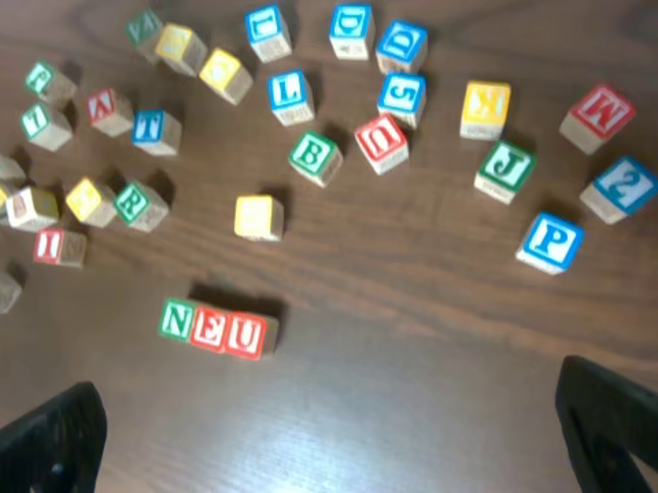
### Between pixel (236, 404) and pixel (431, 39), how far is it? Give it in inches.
13.5 in.

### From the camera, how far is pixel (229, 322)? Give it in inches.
13.5 in.

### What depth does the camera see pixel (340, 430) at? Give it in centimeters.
34.0 cm.

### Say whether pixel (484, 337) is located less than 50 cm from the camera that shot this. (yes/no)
Yes.

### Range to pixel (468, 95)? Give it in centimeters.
32.6 cm.

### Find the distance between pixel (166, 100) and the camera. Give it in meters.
0.426 m.

